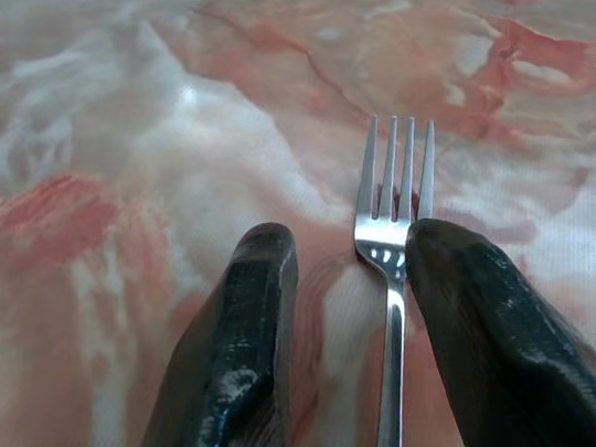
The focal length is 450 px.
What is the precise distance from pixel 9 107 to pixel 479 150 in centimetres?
18.8

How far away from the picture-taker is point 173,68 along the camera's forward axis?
195 mm

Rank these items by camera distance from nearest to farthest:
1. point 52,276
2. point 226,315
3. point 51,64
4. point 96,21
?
point 226,315 < point 52,276 < point 51,64 < point 96,21

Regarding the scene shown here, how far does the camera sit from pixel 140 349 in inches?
4.69

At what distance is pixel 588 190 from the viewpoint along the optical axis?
15.0 cm

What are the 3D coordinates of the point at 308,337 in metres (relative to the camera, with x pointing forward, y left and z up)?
(0.120, -0.003, -0.030)

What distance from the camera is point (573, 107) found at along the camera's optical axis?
0.178m

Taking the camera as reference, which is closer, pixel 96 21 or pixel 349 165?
pixel 349 165

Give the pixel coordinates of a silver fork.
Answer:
(393, 221)

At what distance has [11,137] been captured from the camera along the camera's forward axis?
6.68 inches

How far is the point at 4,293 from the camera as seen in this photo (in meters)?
0.130

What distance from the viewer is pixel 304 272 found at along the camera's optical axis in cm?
13.2

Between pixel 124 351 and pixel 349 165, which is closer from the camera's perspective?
pixel 124 351

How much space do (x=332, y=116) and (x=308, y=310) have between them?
0.084m

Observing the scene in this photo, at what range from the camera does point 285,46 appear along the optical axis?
0.674 feet

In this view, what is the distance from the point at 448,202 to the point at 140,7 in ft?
0.626

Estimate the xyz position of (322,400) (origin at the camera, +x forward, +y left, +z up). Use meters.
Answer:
(0.110, -0.006, -0.043)

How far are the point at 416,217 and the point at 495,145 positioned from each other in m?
0.051
